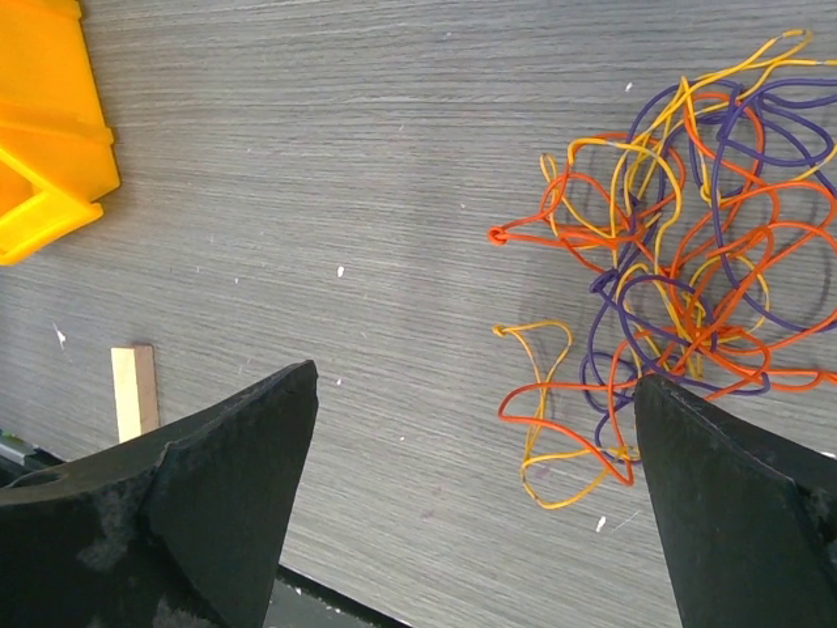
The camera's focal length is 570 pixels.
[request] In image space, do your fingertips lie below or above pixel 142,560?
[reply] above
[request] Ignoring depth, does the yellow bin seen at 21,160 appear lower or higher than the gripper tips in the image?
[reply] higher
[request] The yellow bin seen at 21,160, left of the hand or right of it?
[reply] left
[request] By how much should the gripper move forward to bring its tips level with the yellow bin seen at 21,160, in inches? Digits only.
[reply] 7.6
